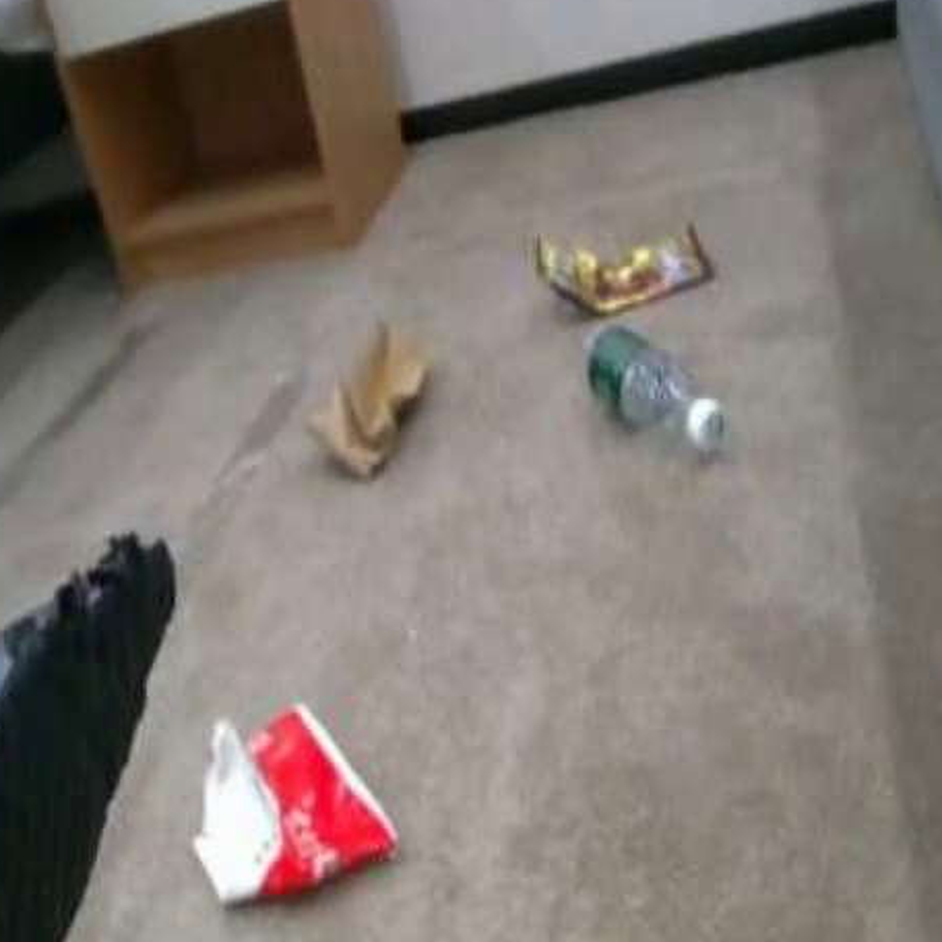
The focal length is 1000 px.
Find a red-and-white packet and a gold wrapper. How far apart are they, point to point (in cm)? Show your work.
Red-and-white packet: at (290, 814), depth ≈ 67.5 cm
Gold wrapper: at (662, 267), depth ≈ 115.9 cm
Difference in the image plane ≈ 51.1 cm
Depth difference = 115.9 − 67.5 = 48.4 cm
Distance = √(difference in the image plane² + depth difference²) = √(51.1² + 48.4²) = 70.4 cm
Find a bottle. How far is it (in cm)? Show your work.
Pixel: (641, 381)
Edge pixels: (591, 335), (711, 455)
Apparent size = √((711 − 591)² + (455 − 335)²) = 170 px
Physical size ≈ 15.4 cm
Distance from the camera = focal length × physical size / apparent size = 1000 × 15.4 / 170 = 90.6 cm
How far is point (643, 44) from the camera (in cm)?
167.8
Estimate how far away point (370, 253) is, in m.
1.474
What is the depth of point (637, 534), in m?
0.836
